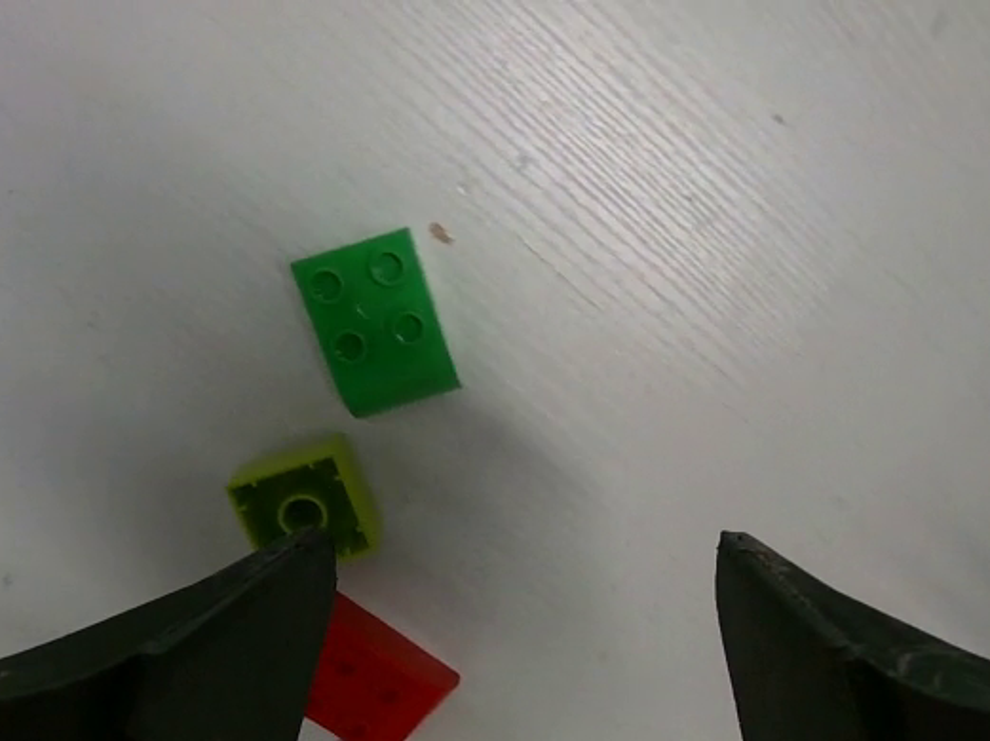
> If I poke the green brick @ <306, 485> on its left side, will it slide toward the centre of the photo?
yes
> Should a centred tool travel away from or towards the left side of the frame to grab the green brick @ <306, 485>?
towards
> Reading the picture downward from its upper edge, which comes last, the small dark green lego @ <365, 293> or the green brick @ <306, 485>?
the green brick
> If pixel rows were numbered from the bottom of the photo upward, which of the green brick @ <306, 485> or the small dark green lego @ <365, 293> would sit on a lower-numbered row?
the green brick
